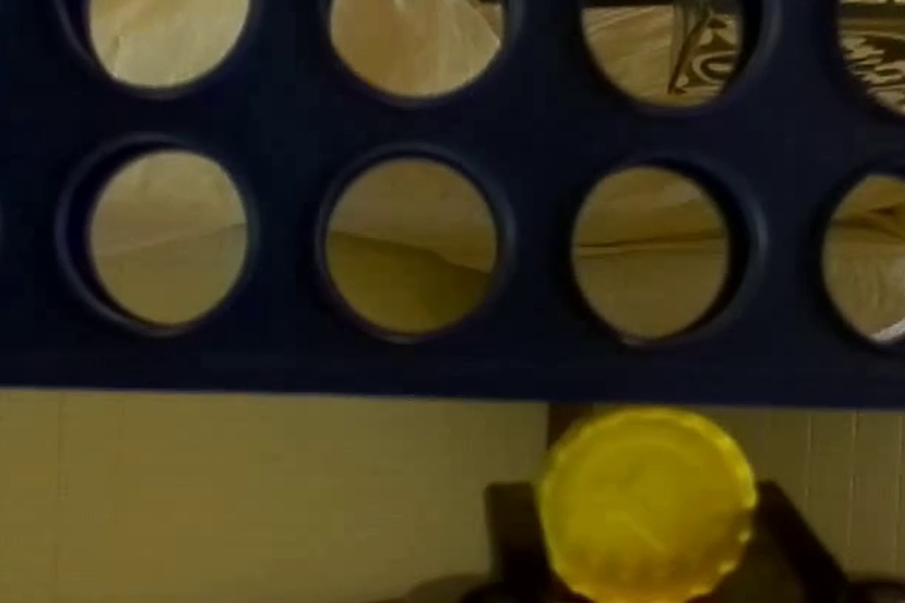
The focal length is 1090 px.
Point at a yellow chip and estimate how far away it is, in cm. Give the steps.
Location: (647, 490)
Edge pixels: (540, 510), (752, 510)
Size in pixels = 752 - 540 = 212 px
True size ≈ 3.1 cm
Depth = focal length · true size / size in pixels = 1090 · 3.1 / 212 = 15.9 cm
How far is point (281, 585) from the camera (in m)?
1.640
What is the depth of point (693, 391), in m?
0.150
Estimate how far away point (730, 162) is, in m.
0.147
